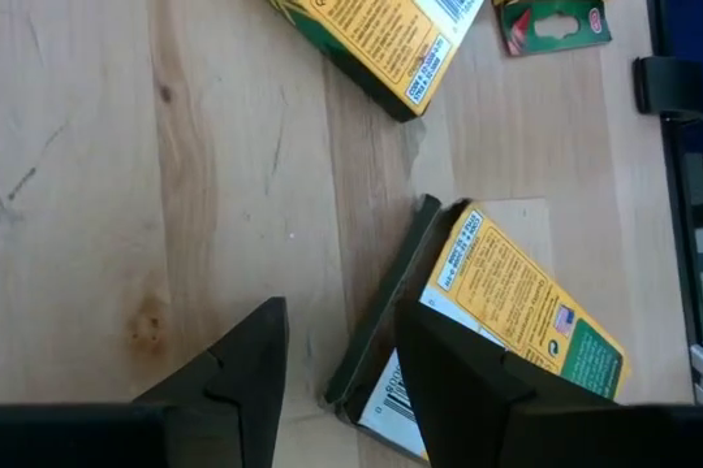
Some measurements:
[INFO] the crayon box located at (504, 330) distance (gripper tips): 0.056 m
